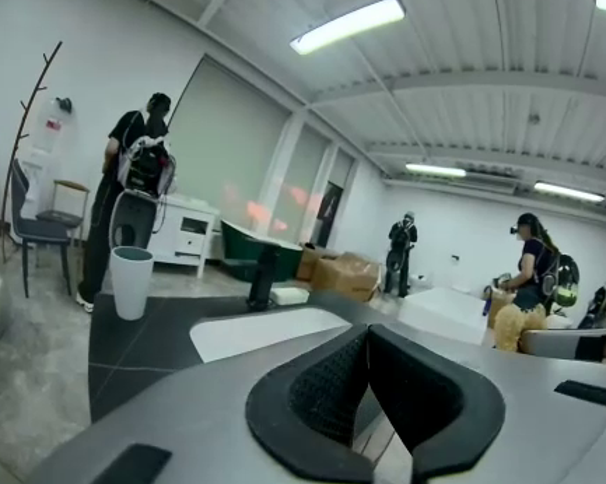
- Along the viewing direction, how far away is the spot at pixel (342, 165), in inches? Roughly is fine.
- 173 inches
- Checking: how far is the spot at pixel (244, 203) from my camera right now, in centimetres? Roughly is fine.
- 322 centimetres
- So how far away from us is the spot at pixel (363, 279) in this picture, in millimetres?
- 2880 millimetres
